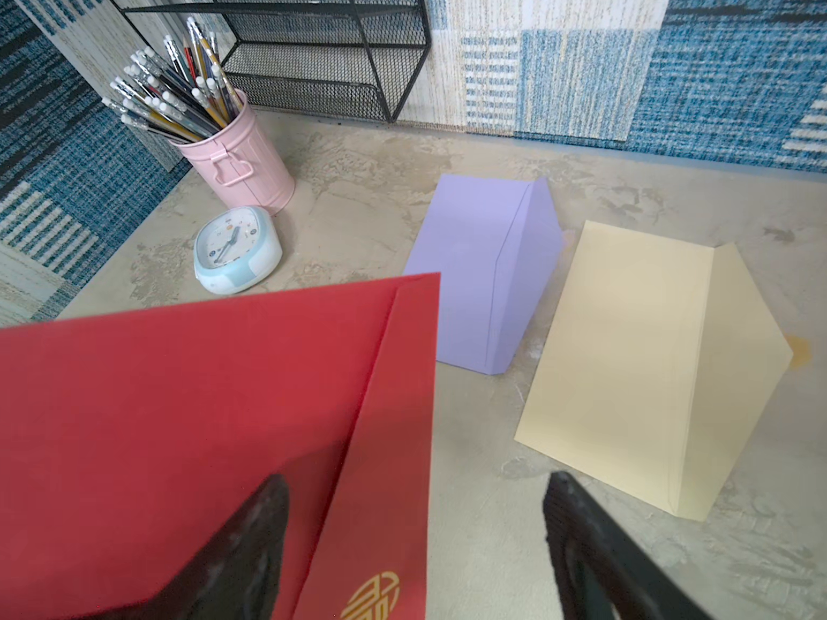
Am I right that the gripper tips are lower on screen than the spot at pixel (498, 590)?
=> No.
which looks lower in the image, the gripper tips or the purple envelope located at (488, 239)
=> The gripper tips.
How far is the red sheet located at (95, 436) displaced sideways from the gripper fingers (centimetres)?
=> Left 6.6 centimetres.
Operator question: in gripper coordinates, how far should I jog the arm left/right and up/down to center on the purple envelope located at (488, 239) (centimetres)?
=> Right 7.4 centimetres, down 3.5 centimetres.
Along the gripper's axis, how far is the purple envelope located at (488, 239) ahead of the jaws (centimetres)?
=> 30.9 centimetres.
